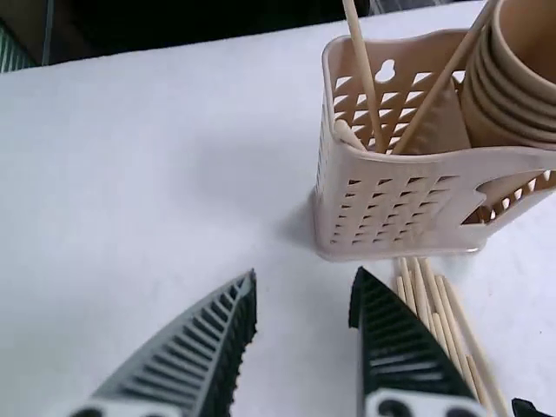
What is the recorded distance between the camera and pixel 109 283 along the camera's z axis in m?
0.34

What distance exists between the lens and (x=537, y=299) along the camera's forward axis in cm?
28.8

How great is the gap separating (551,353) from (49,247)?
41.3 cm

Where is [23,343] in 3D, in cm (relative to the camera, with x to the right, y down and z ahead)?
(-21.0, 10.8, 32.4)

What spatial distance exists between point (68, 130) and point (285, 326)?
304 millimetres

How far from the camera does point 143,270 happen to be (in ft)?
1.13

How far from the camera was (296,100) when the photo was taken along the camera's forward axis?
0.41 metres

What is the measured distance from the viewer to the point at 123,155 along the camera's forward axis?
1.297ft

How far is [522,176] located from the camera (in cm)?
22.9

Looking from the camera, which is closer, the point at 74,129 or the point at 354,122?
the point at 354,122

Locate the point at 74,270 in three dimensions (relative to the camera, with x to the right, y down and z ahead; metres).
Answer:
(-0.179, 0.051, 0.348)

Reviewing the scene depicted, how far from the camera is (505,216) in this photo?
0.27 meters

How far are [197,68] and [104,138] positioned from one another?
4.96 inches

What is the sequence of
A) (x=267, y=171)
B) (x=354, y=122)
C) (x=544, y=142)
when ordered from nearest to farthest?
(x=544, y=142) → (x=354, y=122) → (x=267, y=171)

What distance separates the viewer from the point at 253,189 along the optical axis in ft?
1.21

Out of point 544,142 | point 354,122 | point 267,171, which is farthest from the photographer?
point 267,171

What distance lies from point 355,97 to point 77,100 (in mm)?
324

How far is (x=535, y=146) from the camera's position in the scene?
0.19 m

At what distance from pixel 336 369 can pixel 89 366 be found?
0.635 feet

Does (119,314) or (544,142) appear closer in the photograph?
(544,142)

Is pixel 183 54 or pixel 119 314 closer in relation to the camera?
pixel 119 314

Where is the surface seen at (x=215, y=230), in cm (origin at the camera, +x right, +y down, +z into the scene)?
(-5.6, 1.6, 35.4)

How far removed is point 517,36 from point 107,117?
0.37 m
